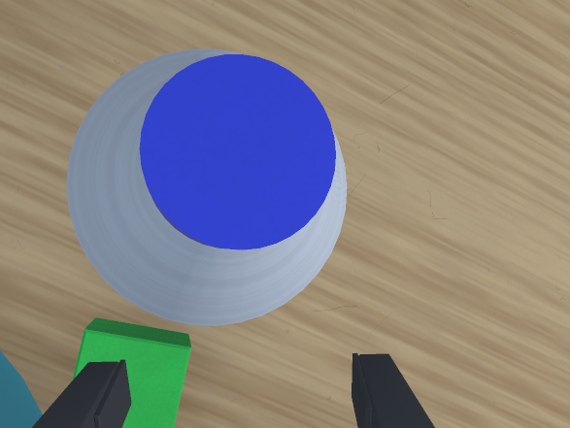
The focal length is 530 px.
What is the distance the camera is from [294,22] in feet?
0.828

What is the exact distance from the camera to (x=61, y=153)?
0.743 feet

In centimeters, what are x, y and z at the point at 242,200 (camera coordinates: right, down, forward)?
(-0.6, -0.2, 8.0)

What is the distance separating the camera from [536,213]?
275 millimetres

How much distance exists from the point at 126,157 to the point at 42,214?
14.2cm

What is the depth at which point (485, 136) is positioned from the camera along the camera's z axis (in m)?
0.271

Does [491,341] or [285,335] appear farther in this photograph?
[491,341]

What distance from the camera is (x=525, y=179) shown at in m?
0.275

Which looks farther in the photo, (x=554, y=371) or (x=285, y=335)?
(x=554, y=371)

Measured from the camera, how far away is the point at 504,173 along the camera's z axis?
272mm

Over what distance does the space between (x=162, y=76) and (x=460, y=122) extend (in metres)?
0.194

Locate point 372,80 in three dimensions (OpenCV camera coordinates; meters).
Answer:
(0.043, -0.066, 0.259)

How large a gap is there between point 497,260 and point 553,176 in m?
0.056

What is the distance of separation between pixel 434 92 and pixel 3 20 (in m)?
0.201

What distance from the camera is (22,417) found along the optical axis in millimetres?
201

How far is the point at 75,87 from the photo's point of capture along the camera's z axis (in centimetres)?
22.9
